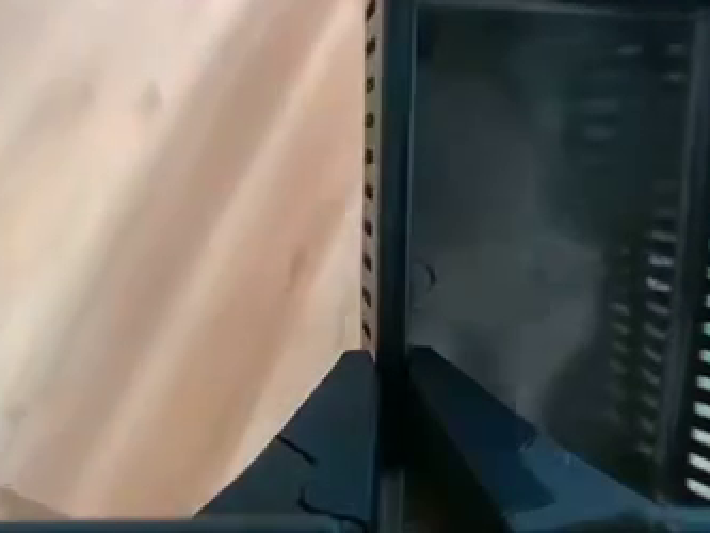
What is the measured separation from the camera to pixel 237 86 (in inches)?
12.02

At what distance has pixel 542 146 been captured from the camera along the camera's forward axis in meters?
0.170

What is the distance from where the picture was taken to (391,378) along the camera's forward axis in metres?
0.098

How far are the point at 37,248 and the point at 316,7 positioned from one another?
0.173 metres

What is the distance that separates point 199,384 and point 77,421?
0.152ft

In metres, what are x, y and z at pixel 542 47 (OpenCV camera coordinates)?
(0.044, -0.052, 0.166)

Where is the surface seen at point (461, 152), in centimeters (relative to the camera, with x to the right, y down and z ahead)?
(2.5, -2.7, 16.5)

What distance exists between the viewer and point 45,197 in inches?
10.35

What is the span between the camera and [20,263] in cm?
25.4

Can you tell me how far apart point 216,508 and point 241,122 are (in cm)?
25.9

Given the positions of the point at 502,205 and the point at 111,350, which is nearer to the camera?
the point at 502,205

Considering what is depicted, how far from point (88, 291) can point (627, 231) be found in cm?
19.1

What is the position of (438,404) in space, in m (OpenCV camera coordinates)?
(0.010, 0.017, 0.084)

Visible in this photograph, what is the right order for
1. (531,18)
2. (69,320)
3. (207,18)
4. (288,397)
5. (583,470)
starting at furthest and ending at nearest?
(207,18) → (288,397) → (69,320) → (531,18) → (583,470)

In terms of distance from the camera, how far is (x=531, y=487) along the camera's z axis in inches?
2.54

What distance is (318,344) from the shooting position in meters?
0.288

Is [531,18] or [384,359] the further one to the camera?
[531,18]

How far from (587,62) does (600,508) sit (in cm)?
13.4

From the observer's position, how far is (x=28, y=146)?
0.871ft

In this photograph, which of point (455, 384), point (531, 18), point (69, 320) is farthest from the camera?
point (69, 320)

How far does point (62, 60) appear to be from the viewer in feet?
0.916

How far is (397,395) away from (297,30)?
0.265 m
